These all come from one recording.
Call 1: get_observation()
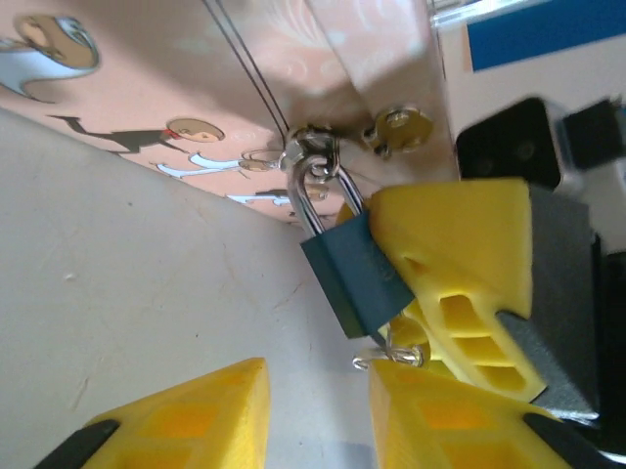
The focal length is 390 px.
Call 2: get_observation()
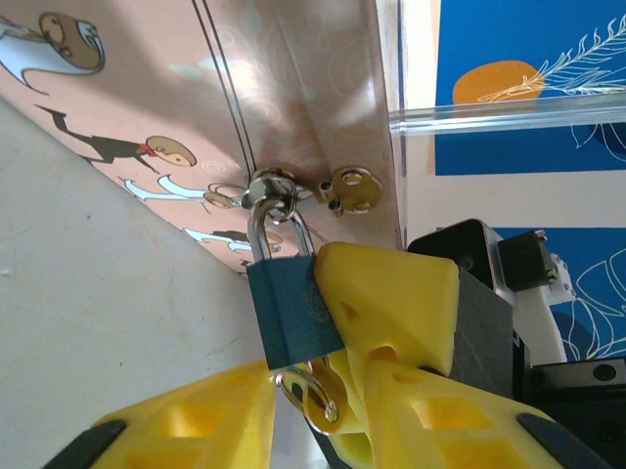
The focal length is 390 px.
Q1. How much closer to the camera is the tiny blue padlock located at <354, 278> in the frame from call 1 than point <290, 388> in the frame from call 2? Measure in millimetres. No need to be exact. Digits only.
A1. 20

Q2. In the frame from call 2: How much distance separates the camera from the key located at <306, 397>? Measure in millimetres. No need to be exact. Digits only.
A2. 99

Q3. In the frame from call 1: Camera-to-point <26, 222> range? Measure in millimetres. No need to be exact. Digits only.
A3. 81

